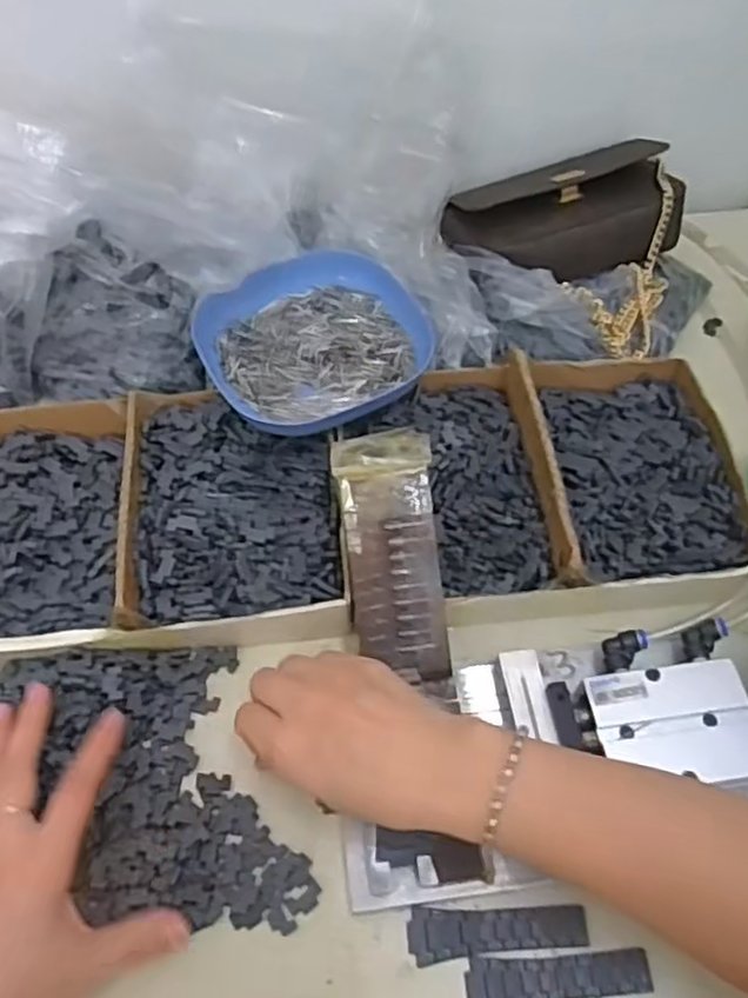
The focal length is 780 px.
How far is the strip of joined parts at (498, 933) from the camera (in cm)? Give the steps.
Endpoints: (407, 938), (588, 936)
Actual span ≈ 8.8 cm
Span in pixels = √((588 - 407)² + (938 - 936)²) = 181 px
Distance = focal length × actual span / span in pixels = 780 × 8.8 / 181 = 37.9 cm
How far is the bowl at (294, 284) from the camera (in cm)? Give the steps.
Endpoints: (216, 391), (415, 299)
Actual span ≈ 14.8 cm
Span in pixels = √((415 - 216)² + (391 - 299)²) = 219 px
Distance = focal length × actual span / span in pixels = 780 × 14.8 / 219 = 52.7 cm
